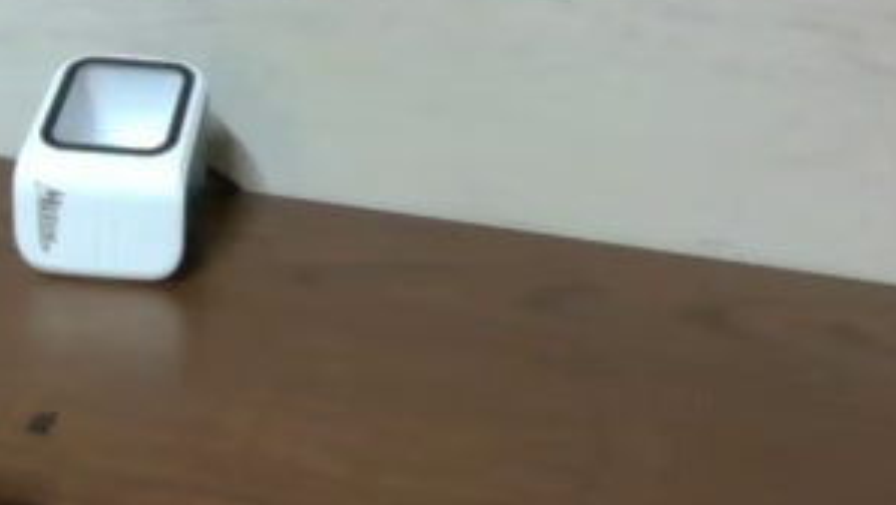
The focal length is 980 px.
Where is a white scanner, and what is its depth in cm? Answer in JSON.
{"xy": [109, 172], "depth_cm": 48.5}
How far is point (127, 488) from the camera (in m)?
0.368
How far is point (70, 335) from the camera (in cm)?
46.0
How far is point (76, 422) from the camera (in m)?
0.402
